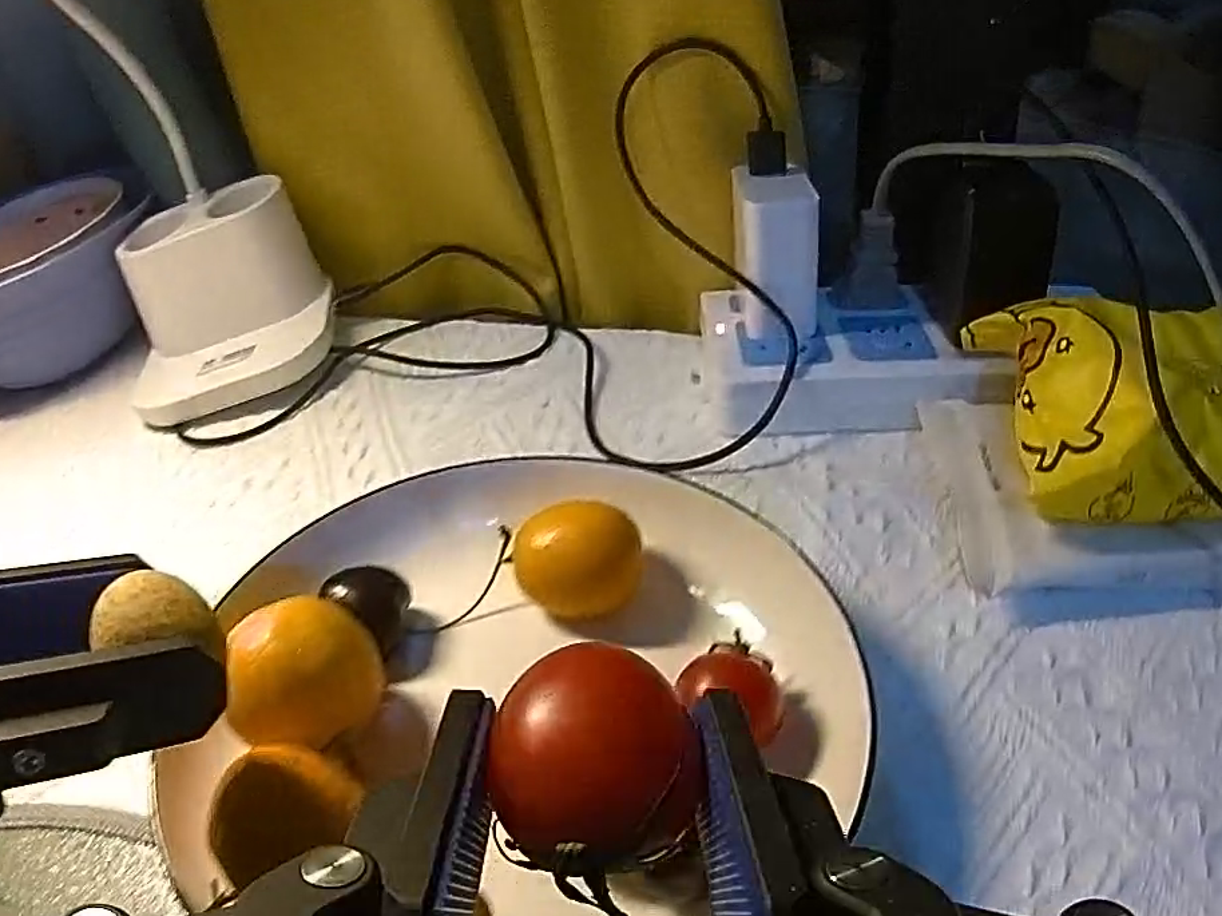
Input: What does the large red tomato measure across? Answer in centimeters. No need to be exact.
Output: 3 cm
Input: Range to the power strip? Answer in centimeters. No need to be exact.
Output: 29 cm
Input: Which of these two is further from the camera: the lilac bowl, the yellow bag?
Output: the lilac bowl
